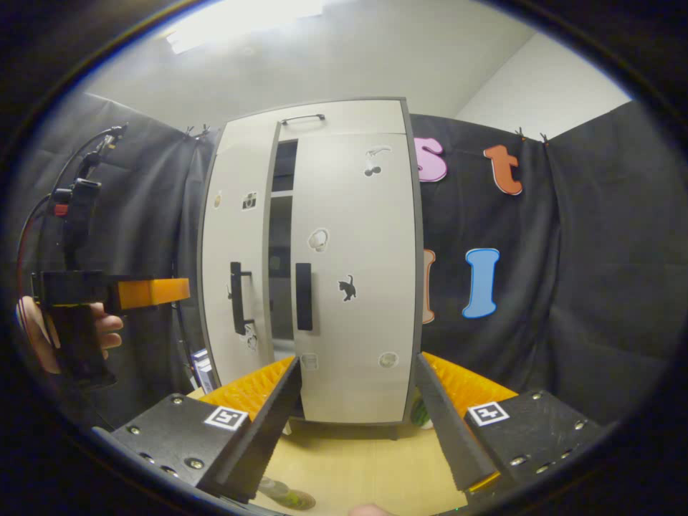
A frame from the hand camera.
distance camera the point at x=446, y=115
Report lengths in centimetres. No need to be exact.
Estimated at 199 centimetres.

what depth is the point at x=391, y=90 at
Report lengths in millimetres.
About 1646 millimetres from the camera.

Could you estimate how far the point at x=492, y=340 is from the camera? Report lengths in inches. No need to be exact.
Close to 32 inches.

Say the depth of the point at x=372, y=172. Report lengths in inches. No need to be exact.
Approximately 19 inches.

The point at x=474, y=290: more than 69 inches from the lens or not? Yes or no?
No.

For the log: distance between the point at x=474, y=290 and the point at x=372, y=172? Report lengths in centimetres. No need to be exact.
~70 centimetres

